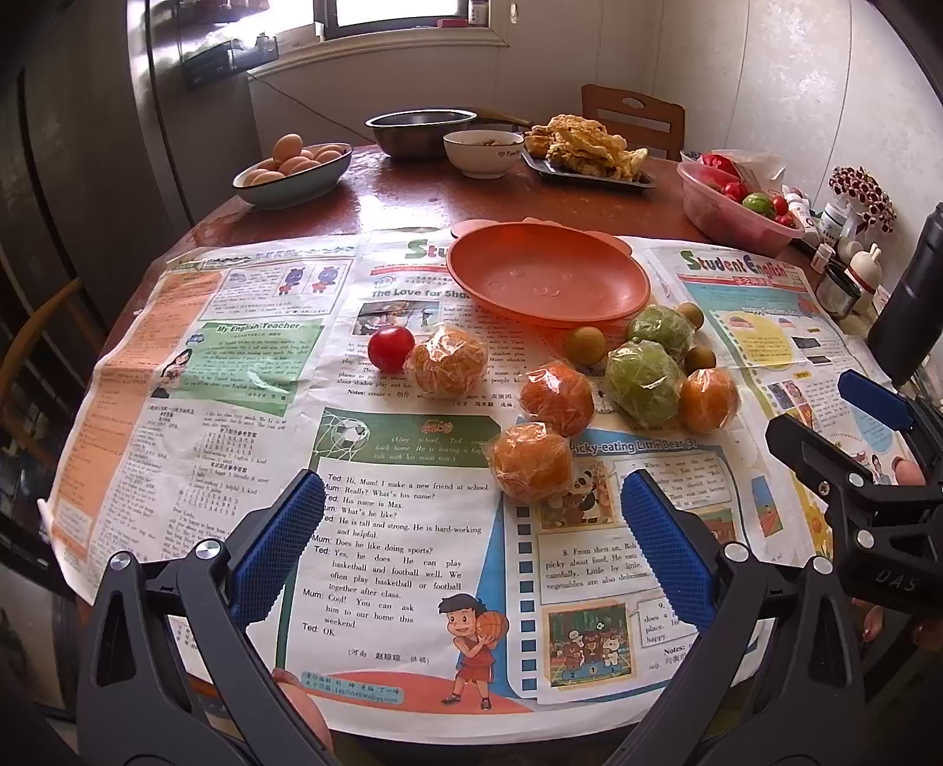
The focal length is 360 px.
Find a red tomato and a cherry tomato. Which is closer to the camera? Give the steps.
Red tomato: pixel (735, 190), depth ≈ 38.5 cm
Cherry tomato: pixel (391, 344), depth ≈ 21.0 cm
Compare the depths: 21.0 < 38.5
Closer: cherry tomato
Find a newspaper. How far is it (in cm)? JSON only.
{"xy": [243, 379], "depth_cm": 21.4}
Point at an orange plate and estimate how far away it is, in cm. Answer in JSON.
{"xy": [535, 272], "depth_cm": 29.1}
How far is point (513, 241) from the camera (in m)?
0.302
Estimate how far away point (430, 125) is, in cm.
44.6
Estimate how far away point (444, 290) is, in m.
0.275
